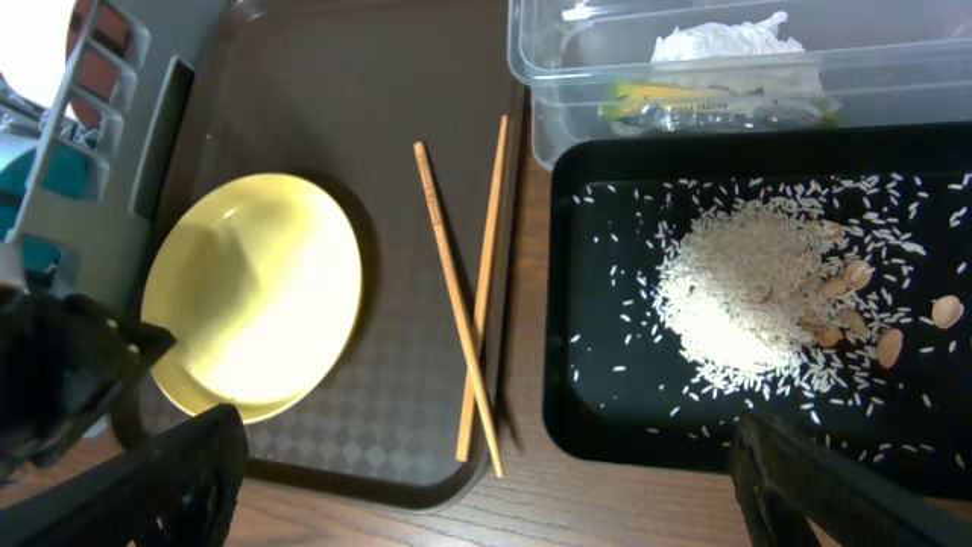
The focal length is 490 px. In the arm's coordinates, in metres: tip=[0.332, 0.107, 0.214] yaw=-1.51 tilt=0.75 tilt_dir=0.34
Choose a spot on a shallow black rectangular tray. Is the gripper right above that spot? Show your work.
Shallow black rectangular tray: at (605, 404)
Going straight down, the gripper lands at: (571, 430)
Error right in the image ≈ 0.020 m
Error up in the image ≈ 0.015 m
Image right, in the arm's axes = (cos(yaw), sin(yaw)) = (cos(-1.51), sin(-1.51)) = (0.061, -0.998)
Image up, in the arm's axes = (-sin(yaw), cos(yaw)) = (0.998, 0.061)
Move = error right × image right + error up × image up = 0.020 × (0.061, -0.998) + 0.015 × (0.998, 0.061) = (0.016, -0.019) m
Target = tip + move = (0.332, 0.107) + (0.016, -0.019) = (0.348, 0.088) m
Length of the move = √(0.016² + (-0.019)²) = 0.025 m
Lined up (within 0.02 m)? 0.025 ≥ 0.02, so no
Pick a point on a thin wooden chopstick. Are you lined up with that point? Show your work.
Thin wooden chopstick: at (460, 310)
Going straight down, the gripper lands at: (571, 430)
Error right in the image ≈ -0.070 m
Error up in the image ≈ 0.075 m
Image right, in the arm's axes = (cos(yaw), sin(yaw)) = (cos(-1.51), sin(-1.51)) = (0.061, -0.998)
Image up, in the arm's axes = (-sin(yaw), cos(yaw)) = (0.998, 0.061)
Move = error right × image right + error up × image up = -0.070 × (0.061, -0.998) + 0.075 × (0.998, 0.061) = (0.071, 0.074) m
Target = tip + move = (0.332, 0.107) + (0.071, 0.074) = (0.403, 0.181) m
Length of the move = √(0.071² + 0.074²) = 0.103 m
Lined up (within 0.02 m)? 0.103 ≥ 0.02, so no
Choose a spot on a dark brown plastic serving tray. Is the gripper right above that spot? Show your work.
Dark brown plastic serving tray: at (336, 81)
Going straight down, the gripper lands at: (571, 430)
Error right in the image ≈ -0.184 m
Error up in the image ≈ 0.276 m
Image right, in the arm's axes = (cos(yaw), sin(yaw)) = (cos(-1.51), sin(-1.51)) = (0.061, -0.998)
Image up, in the arm's axes = (-sin(yaw), cos(yaw)) = (0.998, 0.061)
Move = error right × image right + error up × image up = -0.184 × (0.061, -0.998) + 0.276 × (0.998, 0.061) = (0.264, 0.200) m
Target = tip + move = (0.332, 0.107) + (0.264, 0.200) = (0.596, 0.307) m
Length of the move = √(0.264² + 0.200²) = 0.331 m
Lined up (within 0.02 m)? 0.331 ≥ 0.02, so no
